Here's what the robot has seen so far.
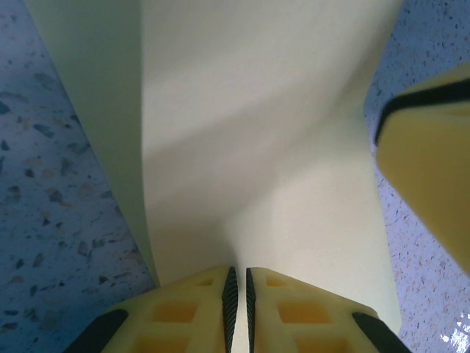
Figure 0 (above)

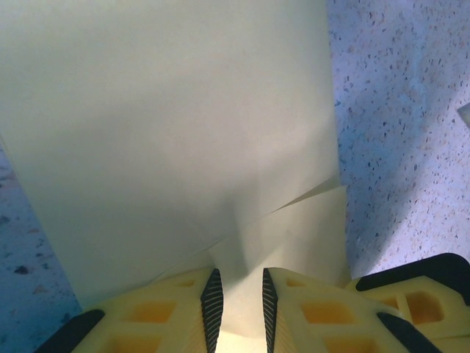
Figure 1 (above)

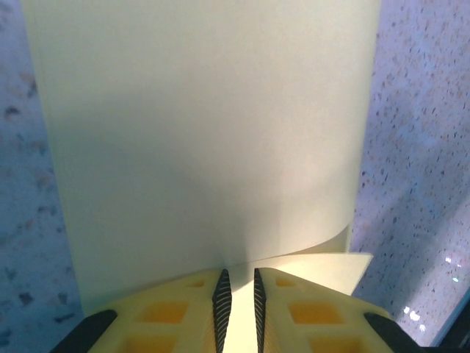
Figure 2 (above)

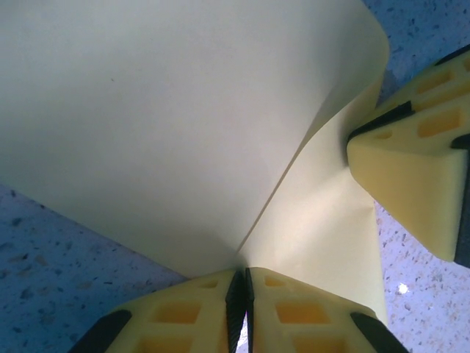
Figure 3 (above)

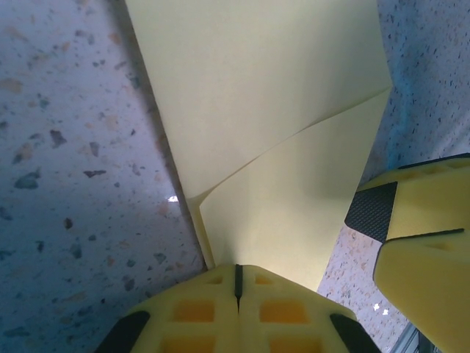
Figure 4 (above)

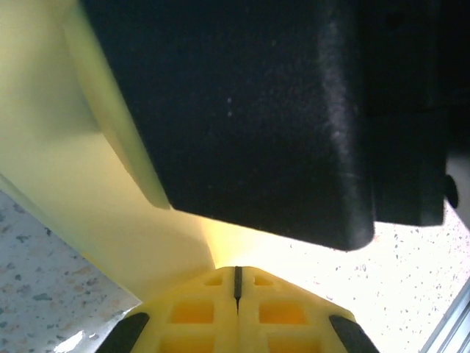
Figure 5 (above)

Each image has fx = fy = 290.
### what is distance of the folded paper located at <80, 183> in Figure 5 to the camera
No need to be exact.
8 centimeters

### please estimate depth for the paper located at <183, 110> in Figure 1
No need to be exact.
8 centimeters

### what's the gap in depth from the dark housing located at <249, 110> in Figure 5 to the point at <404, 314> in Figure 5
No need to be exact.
14 centimeters

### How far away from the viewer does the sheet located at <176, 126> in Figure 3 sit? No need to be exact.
7 centimeters

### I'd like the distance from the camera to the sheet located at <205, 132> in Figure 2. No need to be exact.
8 centimeters

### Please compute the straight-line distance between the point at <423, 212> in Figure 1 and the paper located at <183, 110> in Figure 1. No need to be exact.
17 centimeters

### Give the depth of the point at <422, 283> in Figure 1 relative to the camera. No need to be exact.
10 centimeters

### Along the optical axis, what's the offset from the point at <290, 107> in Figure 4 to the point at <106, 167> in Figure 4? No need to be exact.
-3 centimeters

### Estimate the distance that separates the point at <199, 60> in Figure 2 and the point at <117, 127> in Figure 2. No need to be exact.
3 centimeters

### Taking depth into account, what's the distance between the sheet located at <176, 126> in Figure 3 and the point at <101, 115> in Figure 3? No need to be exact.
2 centimeters

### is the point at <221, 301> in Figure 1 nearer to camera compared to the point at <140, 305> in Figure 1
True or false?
false

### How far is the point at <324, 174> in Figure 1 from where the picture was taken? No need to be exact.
12 centimeters

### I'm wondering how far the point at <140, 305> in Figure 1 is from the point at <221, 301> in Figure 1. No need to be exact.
3 centimeters

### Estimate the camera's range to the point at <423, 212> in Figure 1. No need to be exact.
18 centimeters

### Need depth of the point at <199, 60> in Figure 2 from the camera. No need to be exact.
7 centimeters

